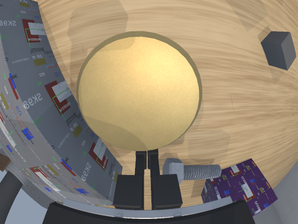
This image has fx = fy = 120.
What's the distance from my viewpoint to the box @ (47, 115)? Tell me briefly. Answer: Somewhere near 0.068 meters.
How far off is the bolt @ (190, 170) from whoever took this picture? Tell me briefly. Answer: Approximately 0.131 meters.
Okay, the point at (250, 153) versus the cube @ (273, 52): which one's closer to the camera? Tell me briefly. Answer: The cube @ (273, 52) is closest.
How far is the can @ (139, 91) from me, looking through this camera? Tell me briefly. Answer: Roughly 0.070 meters from the viewpoint.
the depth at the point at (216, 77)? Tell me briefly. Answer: The camera is 0.101 meters from the point at (216, 77).
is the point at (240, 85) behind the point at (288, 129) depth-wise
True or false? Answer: False.
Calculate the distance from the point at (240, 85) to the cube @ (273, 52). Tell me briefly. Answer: Roughly 0.057 meters in a straight line.
